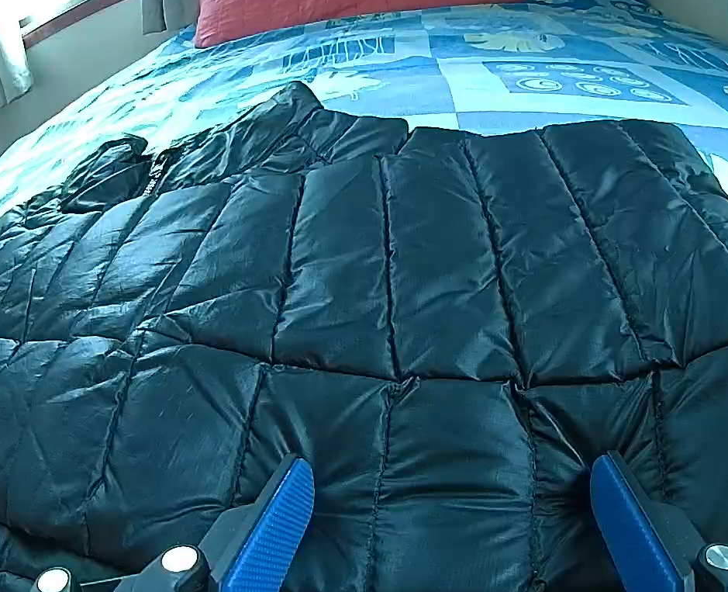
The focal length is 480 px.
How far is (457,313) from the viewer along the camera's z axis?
14.3 cm

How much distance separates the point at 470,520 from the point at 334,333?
2.74 inches

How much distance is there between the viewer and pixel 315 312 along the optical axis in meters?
0.154

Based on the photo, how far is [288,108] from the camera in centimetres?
30.0

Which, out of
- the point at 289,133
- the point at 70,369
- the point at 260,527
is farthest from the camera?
the point at 289,133

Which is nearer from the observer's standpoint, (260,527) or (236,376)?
(260,527)

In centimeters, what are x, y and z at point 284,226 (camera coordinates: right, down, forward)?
(-3.2, -2.8, 19.2)

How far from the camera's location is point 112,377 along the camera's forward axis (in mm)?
151

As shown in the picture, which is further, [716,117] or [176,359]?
[716,117]

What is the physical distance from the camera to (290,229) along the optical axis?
19.0 cm

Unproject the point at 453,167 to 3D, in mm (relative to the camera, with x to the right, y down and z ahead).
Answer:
(38, -57, 206)

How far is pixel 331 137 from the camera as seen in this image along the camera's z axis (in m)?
0.267

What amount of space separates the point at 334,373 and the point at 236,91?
493 mm

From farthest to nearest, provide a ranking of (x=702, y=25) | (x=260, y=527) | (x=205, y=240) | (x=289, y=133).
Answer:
(x=702, y=25) → (x=289, y=133) → (x=205, y=240) → (x=260, y=527)

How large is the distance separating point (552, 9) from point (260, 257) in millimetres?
1005

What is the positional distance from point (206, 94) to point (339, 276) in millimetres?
503

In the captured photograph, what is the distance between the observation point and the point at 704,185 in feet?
0.499

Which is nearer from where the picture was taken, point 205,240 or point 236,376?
point 236,376

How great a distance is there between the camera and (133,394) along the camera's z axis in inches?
5.68

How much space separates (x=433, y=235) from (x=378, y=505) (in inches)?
3.85

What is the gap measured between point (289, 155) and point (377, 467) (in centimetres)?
19.5

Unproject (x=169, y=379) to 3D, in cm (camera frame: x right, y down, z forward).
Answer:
(-6.4, 2.5, 14.5)

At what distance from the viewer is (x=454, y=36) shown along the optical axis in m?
0.607
